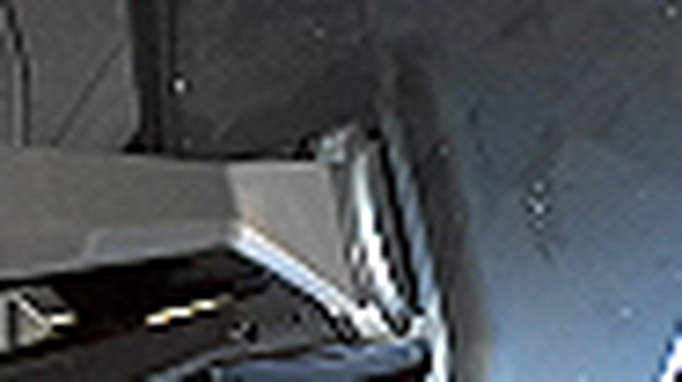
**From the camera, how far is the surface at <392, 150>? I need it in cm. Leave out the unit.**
37.1

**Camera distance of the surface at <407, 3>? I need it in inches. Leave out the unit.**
16.7

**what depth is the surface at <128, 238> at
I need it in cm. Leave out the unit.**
19.5

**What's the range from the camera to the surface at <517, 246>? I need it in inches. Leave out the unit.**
14.9

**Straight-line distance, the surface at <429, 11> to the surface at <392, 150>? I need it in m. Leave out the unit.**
0.107

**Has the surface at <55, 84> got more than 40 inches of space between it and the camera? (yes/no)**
no

